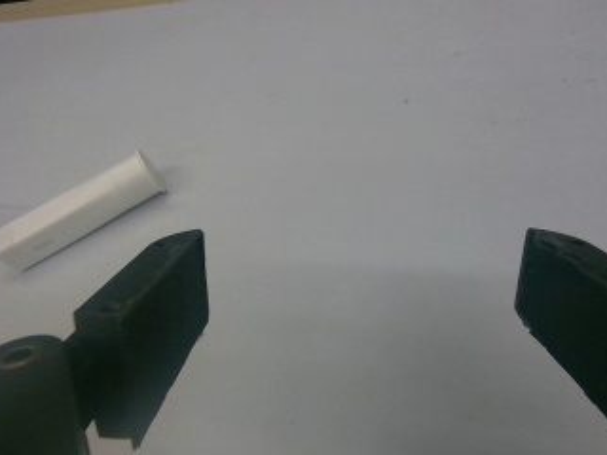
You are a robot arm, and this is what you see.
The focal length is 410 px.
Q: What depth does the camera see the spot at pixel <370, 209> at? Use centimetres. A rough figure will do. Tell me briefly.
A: Roughly 20 centimetres from the viewpoint.
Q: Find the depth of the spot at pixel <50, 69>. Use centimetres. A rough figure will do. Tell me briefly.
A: Depth: 38 centimetres.
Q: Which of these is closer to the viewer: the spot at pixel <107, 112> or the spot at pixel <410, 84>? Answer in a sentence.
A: That's the spot at pixel <410, 84>.
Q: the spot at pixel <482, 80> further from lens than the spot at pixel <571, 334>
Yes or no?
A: yes
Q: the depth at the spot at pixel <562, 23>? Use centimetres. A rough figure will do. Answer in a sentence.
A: Its depth is about 25 centimetres.
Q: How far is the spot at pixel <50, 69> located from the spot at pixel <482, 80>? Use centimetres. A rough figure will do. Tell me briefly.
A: 36 centimetres
